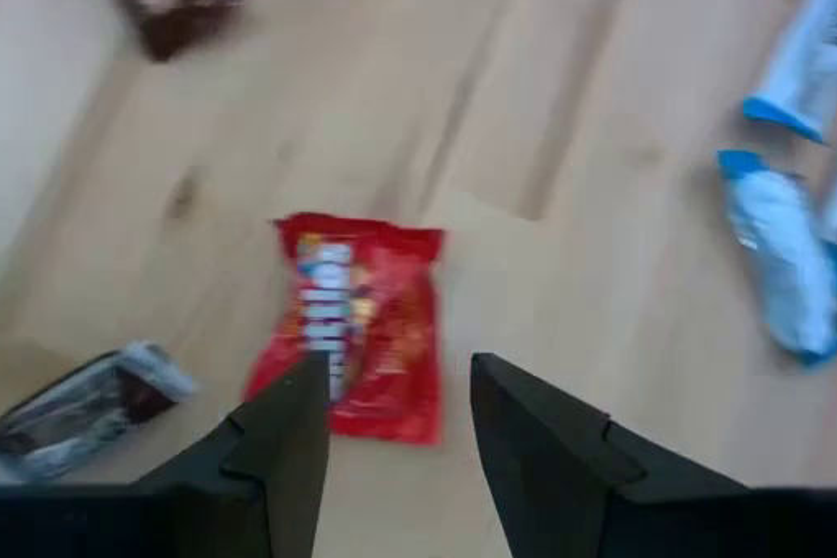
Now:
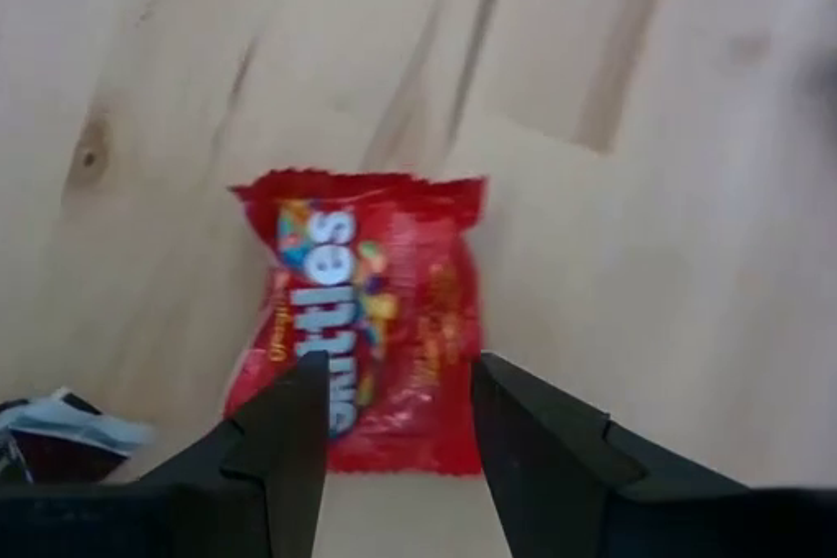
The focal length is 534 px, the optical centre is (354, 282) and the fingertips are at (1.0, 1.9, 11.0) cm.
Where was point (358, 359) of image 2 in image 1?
[347, 344]
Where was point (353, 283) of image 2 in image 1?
[346, 289]
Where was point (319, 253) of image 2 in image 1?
[324, 268]
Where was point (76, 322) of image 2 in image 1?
[159, 303]
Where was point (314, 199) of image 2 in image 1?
[325, 234]
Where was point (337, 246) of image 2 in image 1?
[336, 265]
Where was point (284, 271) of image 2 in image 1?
[300, 276]
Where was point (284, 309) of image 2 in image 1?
[298, 302]
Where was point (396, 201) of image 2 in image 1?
[379, 239]
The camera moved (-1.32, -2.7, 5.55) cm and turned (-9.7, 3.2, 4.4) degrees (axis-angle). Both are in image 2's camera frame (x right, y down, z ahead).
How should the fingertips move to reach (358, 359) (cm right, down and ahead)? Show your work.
Match in image 1: (347, 344)
Lens distortion: small
Without the rotation = (347, 344) rotated by (9.7, -3.2, -4.4) degrees = (318, 255)
Shift in y = 255 - 359 = -104 px
Pixels from centre = 255 - 282 = -27 px
Depth = (focal length · move down - pixels from centre · move ahead) / shift = (534 · (-2.7) - (-27) · 5.55) / (-104) = (-1441.8 - (-149.85)) / (-104) = -1291.95 / (-104) = 12.4 cm
Right of the camera = (x - centre x) · depth / focal length = (358 - 354) · 12.4 / 534 = 0.1 cm
Down from the camera = (y - centre y) · depth / focal length = (359 - 282) · 12.4 / 534 = 1.8 cm
From the fingertips = (right, down, depth) - fingertips = (0.1, 1.8, 12.4) - (1.0, 1.9, 11.0) = (-0.9, -0.1, 1.4) cm
Between the fingers? maybe
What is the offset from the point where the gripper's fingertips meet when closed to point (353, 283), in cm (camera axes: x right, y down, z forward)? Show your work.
Match in image 1: (346, 289)
Lens distortion: small
Without the rotation = (346, 289) rotated by (9.7, -3.2, -4.4) degrees = (313, 200)
Shift in y = 200 - 283 = -83 px
Pixels from centre = 200 - 282 = -82 px
Depth = (focal length · move down - pixels from centre · move ahead) / shift = (534 · (-2.7) - (-82) · 5.55) / (-83) = (-1441.8 - (-455.1)) / (-83) = -986.7 / (-83) = 11.9 cm
Right of the camera = (x - centre x) · depth / focal length = (353 - 354) · 11.9 / 534 = 0.0 cm
Down from the camera = (y - centre y) · depth / focal length = (283 - 282) · 11.9 / 534 = 0.0 cm
From the fingertips = (right, down, depth) - fingertips = (0.0, 0.0, 11.9) - (1.0, 1.9, 11.0) = (-1.0, -1.9, 0.9) cm
Between the fingers? no
